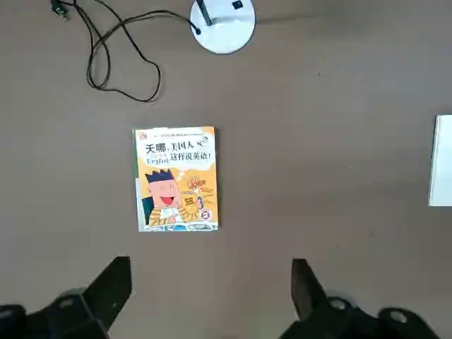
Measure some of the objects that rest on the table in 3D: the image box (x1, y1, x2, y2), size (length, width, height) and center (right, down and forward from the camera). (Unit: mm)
yellow book: [133, 126, 219, 232]; [236, 187, 30]; [-113, 24, 631] mm

